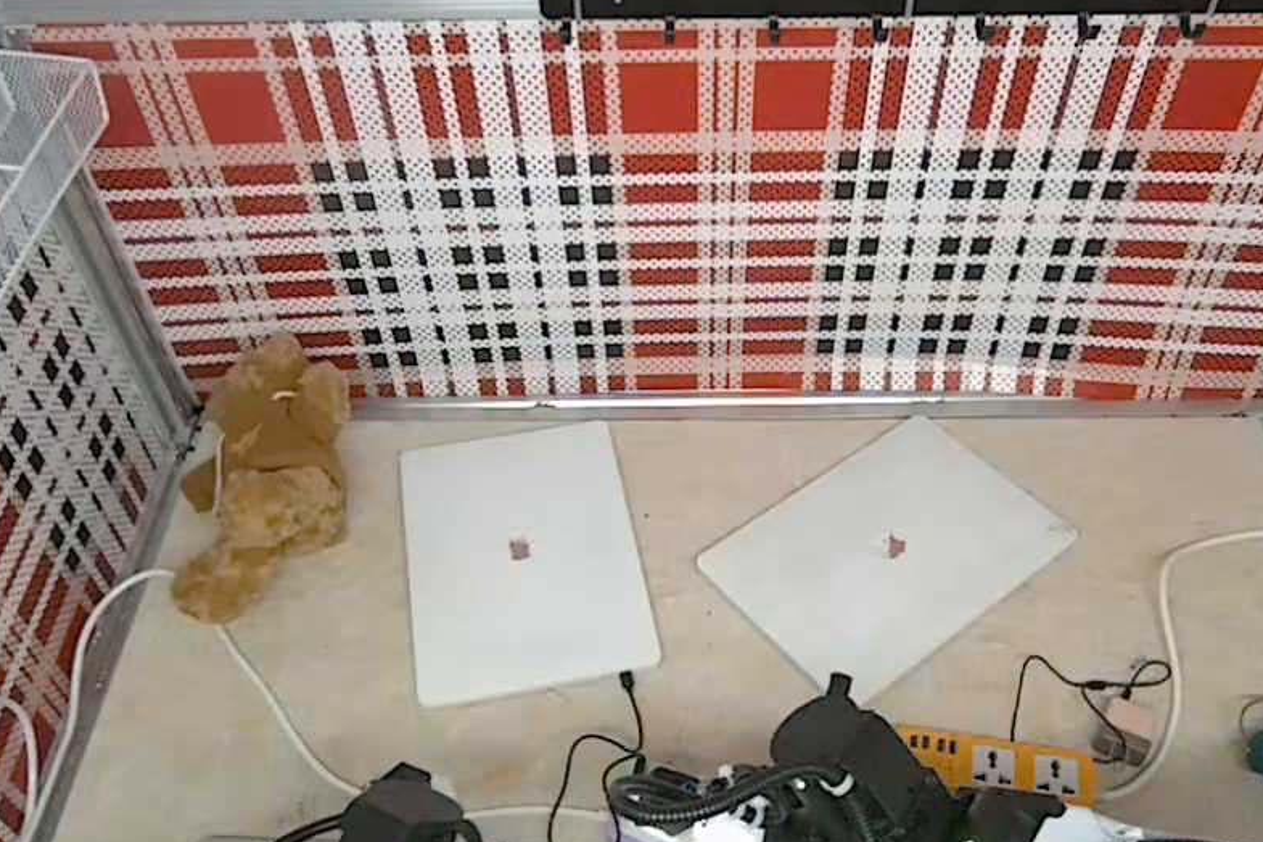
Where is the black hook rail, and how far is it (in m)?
(884, 0), 0.896 m
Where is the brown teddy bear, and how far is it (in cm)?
(274, 482), 97.1 cm
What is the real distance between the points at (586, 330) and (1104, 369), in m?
0.555
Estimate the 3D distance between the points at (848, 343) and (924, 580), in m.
0.303
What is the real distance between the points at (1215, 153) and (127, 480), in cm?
108.9
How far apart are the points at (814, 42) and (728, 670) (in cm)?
53.2
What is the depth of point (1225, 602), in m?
1.079
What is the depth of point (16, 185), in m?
0.795
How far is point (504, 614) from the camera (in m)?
1.052
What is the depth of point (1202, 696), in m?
1.009
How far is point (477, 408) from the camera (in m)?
1.299
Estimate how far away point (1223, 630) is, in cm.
106.0
